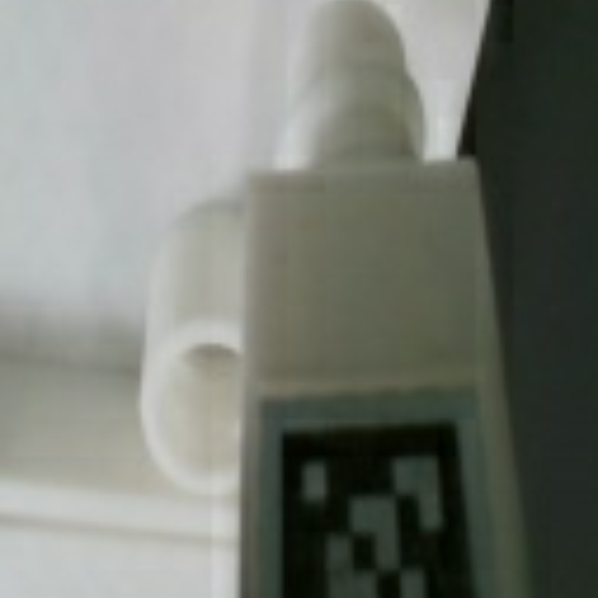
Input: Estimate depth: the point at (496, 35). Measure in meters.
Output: 0.180 m
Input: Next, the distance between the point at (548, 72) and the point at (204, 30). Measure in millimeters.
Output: 86 mm
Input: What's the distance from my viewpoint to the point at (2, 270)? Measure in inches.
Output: 7.6 in
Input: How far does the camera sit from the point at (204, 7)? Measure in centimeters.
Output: 17.0 cm
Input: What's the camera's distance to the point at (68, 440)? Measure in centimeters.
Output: 19.3 cm
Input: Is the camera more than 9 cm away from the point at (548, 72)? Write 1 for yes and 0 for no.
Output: 1
